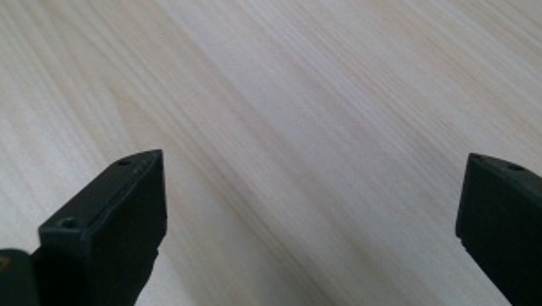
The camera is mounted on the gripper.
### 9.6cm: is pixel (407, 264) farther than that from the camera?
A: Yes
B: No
A

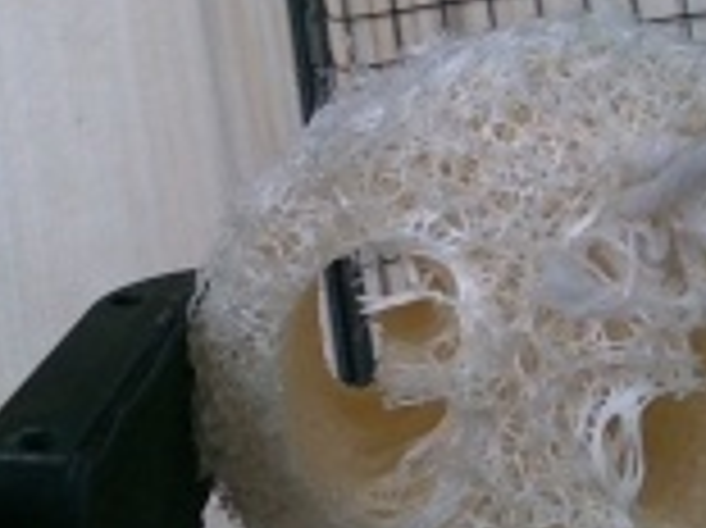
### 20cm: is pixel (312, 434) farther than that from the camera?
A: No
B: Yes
A

